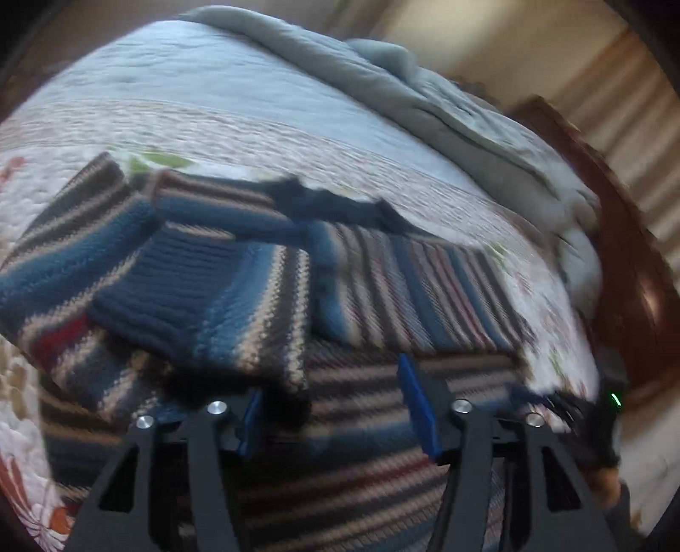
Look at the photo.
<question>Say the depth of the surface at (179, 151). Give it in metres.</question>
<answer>0.242 m.</answer>
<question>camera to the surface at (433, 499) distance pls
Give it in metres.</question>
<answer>0.166 m.</answer>
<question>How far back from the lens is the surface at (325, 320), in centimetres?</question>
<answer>20.4 cm.</answer>
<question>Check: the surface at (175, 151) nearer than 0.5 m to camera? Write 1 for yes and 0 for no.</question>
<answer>1</answer>
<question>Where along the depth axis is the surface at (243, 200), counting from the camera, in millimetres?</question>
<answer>231 mm.</answer>
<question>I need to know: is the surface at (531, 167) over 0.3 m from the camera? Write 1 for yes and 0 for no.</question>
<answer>1</answer>
